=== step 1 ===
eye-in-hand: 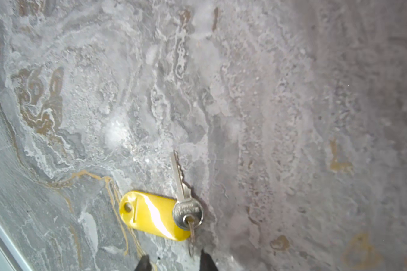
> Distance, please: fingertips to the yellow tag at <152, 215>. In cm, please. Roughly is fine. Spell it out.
three centimetres
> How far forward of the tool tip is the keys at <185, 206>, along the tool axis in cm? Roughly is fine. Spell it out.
three centimetres
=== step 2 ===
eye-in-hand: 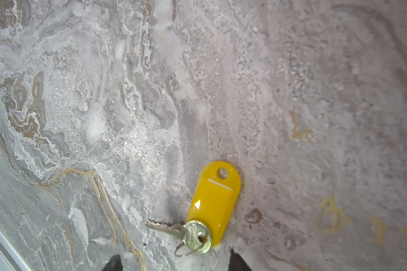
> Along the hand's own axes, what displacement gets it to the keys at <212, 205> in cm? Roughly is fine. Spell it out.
right by two centimetres, then up by one centimetre, then forward by two centimetres
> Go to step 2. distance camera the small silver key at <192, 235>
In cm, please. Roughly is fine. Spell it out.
eleven centimetres
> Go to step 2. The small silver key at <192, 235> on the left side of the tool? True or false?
false
